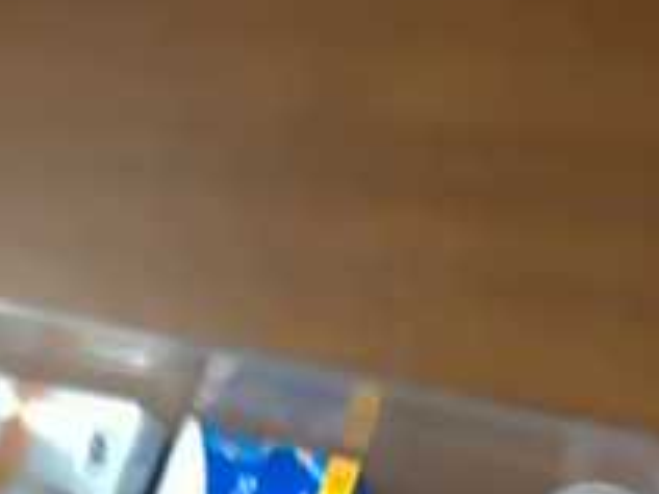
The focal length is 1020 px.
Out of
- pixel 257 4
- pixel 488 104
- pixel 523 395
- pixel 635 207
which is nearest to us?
pixel 523 395

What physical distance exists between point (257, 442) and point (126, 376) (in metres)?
0.07

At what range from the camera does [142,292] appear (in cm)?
52.3

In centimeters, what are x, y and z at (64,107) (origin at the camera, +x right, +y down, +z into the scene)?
(-16.0, -8.4, 60.5)

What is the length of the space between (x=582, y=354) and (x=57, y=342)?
22.8cm

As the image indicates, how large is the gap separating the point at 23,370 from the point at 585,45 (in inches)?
12.78

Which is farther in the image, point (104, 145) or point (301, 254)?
point (104, 145)

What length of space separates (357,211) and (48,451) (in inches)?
7.77

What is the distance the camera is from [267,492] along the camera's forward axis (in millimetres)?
419

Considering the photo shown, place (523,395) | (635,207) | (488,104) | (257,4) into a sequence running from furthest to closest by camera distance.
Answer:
(257,4) > (488,104) > (635,207) > (523,395)

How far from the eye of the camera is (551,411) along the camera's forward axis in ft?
1.49

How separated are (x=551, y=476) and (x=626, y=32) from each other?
23.8 cm

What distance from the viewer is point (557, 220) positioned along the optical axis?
50.4cm

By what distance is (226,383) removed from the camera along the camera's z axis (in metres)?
0.42

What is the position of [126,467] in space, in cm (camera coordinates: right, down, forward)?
(-8.7, 9.5, 42.5)

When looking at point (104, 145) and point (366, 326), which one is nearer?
point (366, 326)

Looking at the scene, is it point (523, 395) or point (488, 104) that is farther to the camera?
point (488, 104)

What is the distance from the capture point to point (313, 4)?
0.61 meters

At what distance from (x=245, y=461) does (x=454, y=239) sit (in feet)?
0.51

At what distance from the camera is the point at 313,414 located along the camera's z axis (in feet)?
1.41

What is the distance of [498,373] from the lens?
18.39 inches

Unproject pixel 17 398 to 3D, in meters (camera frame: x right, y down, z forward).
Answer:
(-0.144, 0.070, 0.450)

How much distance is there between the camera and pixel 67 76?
0.62m
